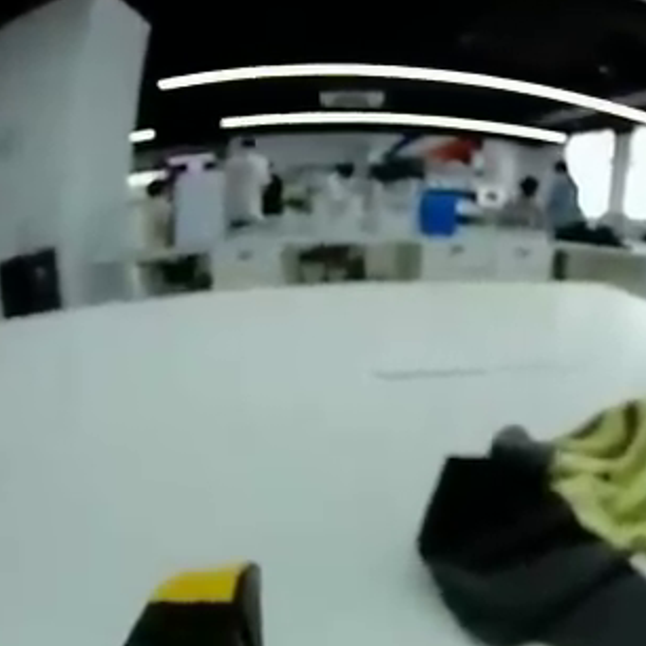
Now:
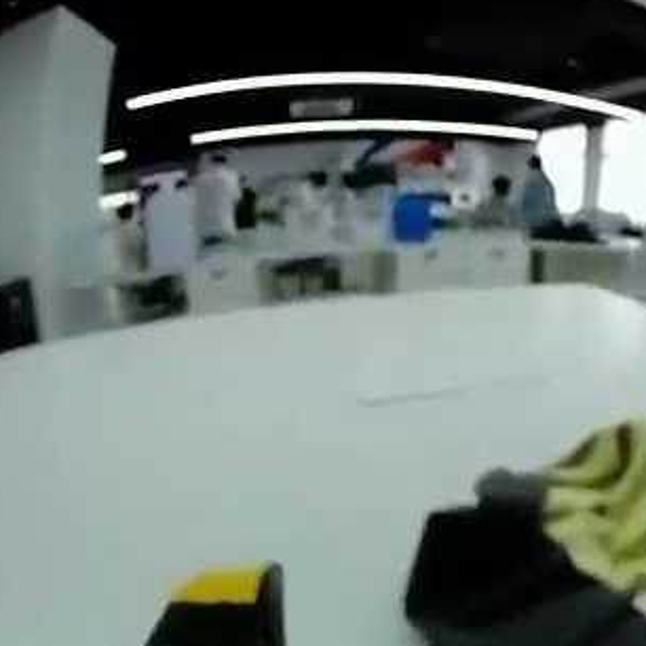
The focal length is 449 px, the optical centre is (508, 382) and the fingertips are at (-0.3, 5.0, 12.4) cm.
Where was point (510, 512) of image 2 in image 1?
[520, 465]
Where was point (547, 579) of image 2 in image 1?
[553, 533]
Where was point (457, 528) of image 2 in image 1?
[470, 473]
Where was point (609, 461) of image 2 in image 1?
[616, 435]
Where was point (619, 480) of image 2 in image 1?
[625, 451]
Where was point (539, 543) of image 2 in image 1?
[546, 498]
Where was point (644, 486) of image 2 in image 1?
out of view
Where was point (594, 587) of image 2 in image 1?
[595, 543]
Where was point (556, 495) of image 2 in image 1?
[564, 457]
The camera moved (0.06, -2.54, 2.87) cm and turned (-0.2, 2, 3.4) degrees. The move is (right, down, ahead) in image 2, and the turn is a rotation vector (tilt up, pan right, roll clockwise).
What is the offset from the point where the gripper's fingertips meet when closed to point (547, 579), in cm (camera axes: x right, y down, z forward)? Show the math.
Same point in image 1: (553, 533)
Lens distortion: too large to triangulate
Depth by eye ~ 25.5 cm
Right of the camera ~ 2.4 cm
Down from the camera ~ 12.1 cm
Offset = (right, down, depth) - fingertips = (2.4, 12.1, 25.5) - (-0.3, 5.0, 12.4) = (2.7, 7.1, 13.1) cm
Between the fingers? no
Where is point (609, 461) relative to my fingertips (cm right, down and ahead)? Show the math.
Same point in image 1: (616, 435)
Lens distortion: small
With the camera's turn undone = (616, 435) rotated by (0.2, -2, -3.4) degrees = (602, 427)
Disparity in y = 427 - 461 = -34 px
Pixels from centre = 427 - 382 = 45 px
Depth = (focal length * move down - pixels from centre * move ahead) / disparity = (449 * (-2.54) - 45 * 2.87) / (-34) = (-1140.46 - 129.15) / (-34) = -1269.61 / (-34) = 37.3 cm
Right of the camera ~ 8.6 cm
Down from the camera ~ 6.8 cm
Offset = (right, down, depth) - fingertips = (8.6, 6.8, 37.3) - (-0.3, 5.0, 12.4) = (8.9, 1.8, 24.9) cm
Between the fingers? no
